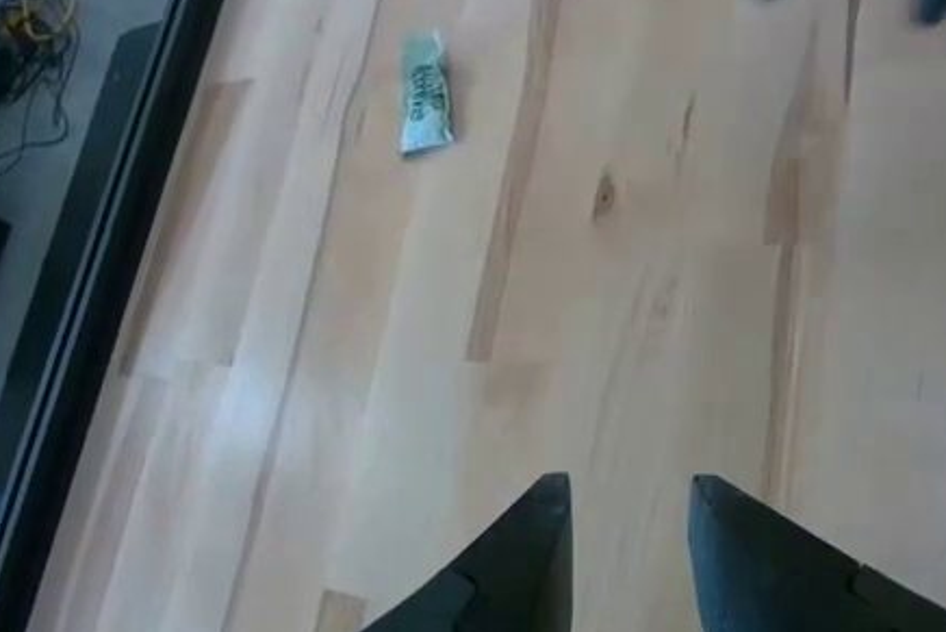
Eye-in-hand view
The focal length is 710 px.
> sideways + vertical offset from gripper axis to the green-white paper packet at column 424, row 53
Left: 3.1 in and up: 3.5 in
> Tell me how much farther the gripper must advance to line up with the green-white paper packet at column 424, row 53.
~10.1 in
